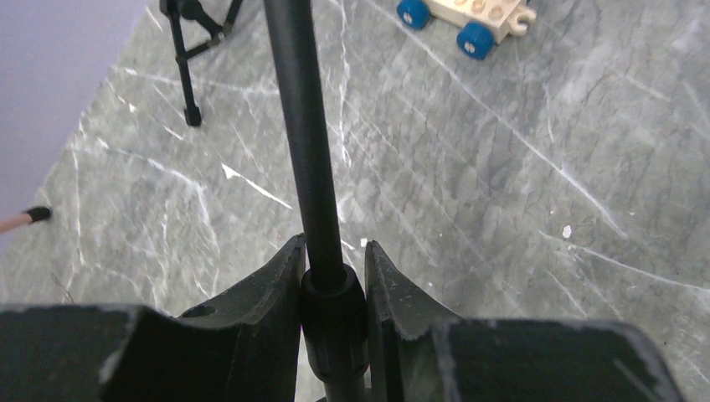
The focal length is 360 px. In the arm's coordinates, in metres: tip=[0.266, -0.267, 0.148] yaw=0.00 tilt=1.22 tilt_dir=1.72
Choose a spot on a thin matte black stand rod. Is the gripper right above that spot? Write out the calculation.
Thin matte black stand rod: pixel (306, 142)
Spot straight below the gripper: (415, 277)
Offset right in the picture ≈ 0.017 m (as if seen from straight overhead; perspective puts the point's pixel left of the landing spot)
Offset up in the picture ≈ 0.016 m
Picture right, in the arm's axes = (cos(yaw), sin(yaw)) = (cos(0.00), sin(0.00)) = (1.000, 0.000)
Picture up, in the arm's axes = (-sin(yaw), cos(yaw)) = (0.000, 1.000)
Move = offset right · picture right + offset up · picture up = 0.017 · (1.000, 0.000) + 0.016 · (0.000, 1.000) = (0.017, 0.016) m
Goal = tip + move = (0.266, -0.267) + (0.017, 0.016) = (0.283, -0.251) m
Distance to move = √(0.017² + 0.016²) = 0.023 m
Lined up (within 0.02 m)? 0.023 ≥ 0.02, so no
